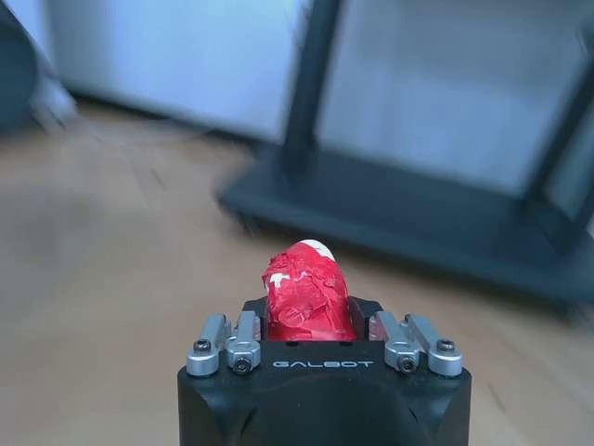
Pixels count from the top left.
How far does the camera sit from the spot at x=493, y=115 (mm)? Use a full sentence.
The spot at x=493, y=115 appears at a camera distance of 829 mm.
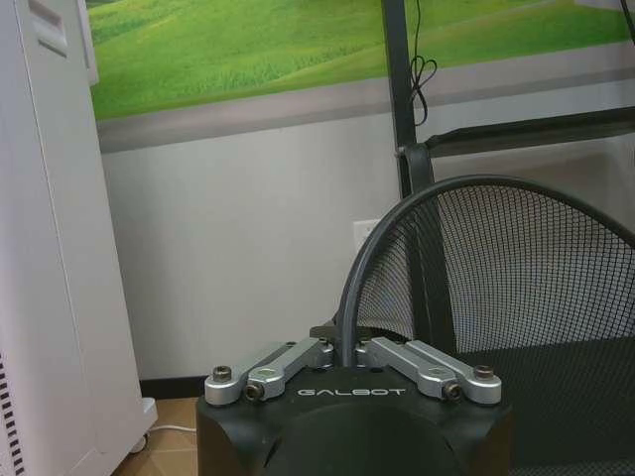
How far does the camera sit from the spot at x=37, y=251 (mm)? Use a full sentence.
The spot at x=37, y=251 appears at a camera distance of 591 mm.
